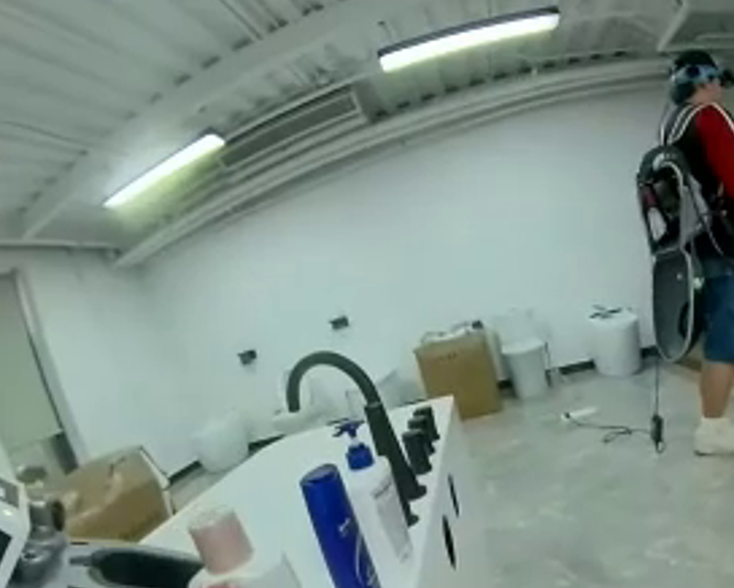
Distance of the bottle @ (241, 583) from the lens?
Roughly 0.183 m from the viewpoint.
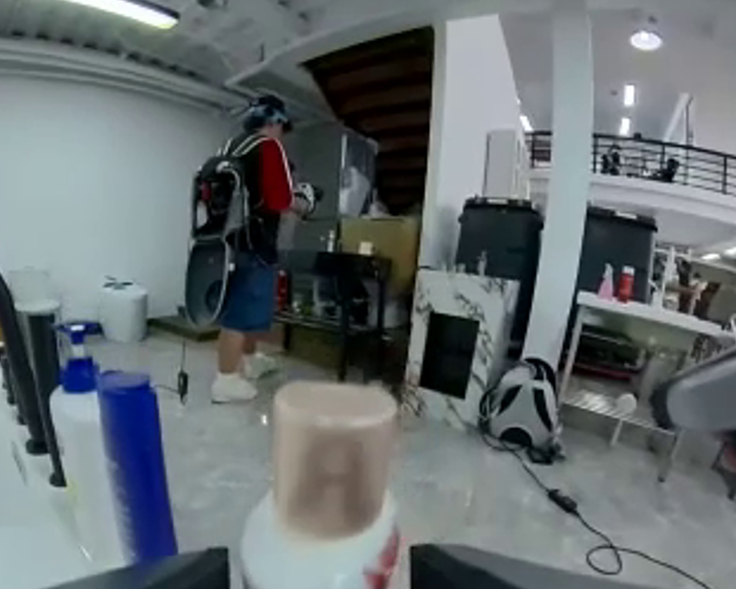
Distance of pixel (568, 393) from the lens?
Roughly 1.943 m from the viewpoint.
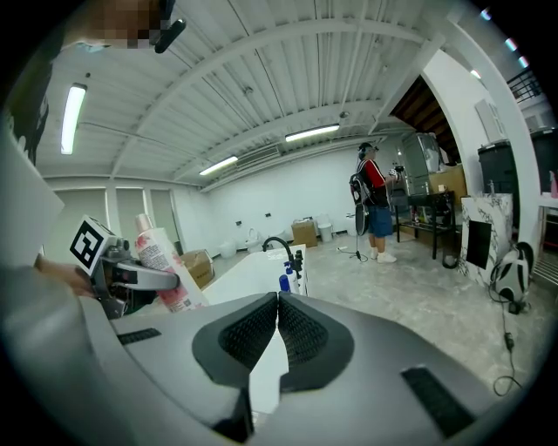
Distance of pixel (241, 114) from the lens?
Roughly 1.919 m from the viewpoint.
